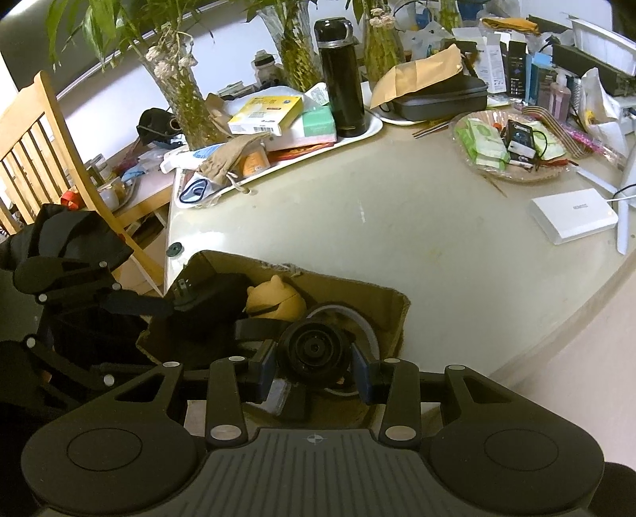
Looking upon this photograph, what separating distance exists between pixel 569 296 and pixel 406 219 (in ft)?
0.791

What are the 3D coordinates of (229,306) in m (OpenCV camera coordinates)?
(-0.086, 0.030, 0.296)

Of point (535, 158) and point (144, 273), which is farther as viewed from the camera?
point (144, 273)

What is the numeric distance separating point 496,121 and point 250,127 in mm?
480

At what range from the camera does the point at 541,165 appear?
0.370 meters

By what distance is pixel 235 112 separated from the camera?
55.5 centimetres

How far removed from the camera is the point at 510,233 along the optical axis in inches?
12.91

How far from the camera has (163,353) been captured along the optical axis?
0.910 ft

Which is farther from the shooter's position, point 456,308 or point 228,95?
point 228,95

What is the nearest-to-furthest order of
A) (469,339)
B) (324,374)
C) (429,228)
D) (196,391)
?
(196,391) → (324,374) → (469,339) → (429,228)

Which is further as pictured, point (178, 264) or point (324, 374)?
point (178, 264)

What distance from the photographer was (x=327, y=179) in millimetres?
471

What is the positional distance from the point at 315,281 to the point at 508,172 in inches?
14.28

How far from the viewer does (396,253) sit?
35.3 cm

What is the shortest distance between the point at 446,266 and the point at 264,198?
0.306 m

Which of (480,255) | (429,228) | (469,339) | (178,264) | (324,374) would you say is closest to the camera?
(324,374)

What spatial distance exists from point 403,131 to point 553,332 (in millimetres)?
452

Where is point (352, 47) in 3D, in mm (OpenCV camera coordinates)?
(66, -394, 398)

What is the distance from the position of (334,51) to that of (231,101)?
0.983 feet

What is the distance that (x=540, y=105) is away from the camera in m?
0.455

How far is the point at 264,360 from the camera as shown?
0.107 meters

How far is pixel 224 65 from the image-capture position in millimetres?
855

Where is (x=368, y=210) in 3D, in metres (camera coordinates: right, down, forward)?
(0.076, -0.093, 0.408)
